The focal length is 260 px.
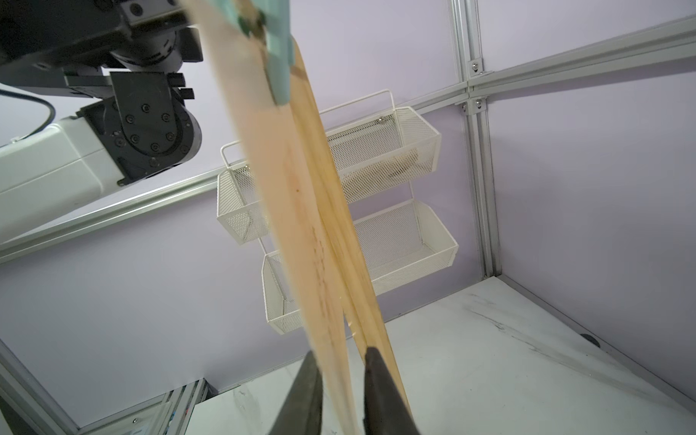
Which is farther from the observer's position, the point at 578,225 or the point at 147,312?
the point at 147,312

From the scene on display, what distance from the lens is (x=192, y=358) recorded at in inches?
21.94

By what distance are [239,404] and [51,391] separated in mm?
405

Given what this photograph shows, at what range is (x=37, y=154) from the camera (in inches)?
6.75

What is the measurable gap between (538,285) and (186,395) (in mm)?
781

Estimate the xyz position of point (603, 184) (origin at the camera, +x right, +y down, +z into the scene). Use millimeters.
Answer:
(345, -41, 358)

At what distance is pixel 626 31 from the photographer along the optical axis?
286mm

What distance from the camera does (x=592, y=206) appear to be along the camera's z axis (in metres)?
0.383

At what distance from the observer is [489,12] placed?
17.38 inches

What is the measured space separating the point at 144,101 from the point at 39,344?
0.624m

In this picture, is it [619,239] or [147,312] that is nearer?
[619,239]

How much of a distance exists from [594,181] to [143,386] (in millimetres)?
908

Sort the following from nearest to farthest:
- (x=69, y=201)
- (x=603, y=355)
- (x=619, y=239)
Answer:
(x=69, y=201) → (x=619, y=239) → (x=603, y=355)

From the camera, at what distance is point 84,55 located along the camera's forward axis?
13.0 centimetres

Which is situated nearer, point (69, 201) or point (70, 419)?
point (69, 201)

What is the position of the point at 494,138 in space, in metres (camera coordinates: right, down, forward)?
(0.290, -0.147, 0.520)

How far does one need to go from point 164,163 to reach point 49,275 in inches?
19.47

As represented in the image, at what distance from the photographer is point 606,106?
32.4 cm

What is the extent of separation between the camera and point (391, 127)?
0.482 m

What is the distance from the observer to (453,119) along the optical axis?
1.738 feet

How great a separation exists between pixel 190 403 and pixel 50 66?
627 millimetres

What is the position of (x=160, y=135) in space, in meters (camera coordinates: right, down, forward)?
(-0.145, -0.059, 0.191)

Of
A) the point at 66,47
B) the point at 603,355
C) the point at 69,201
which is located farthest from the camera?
the point at 603,355
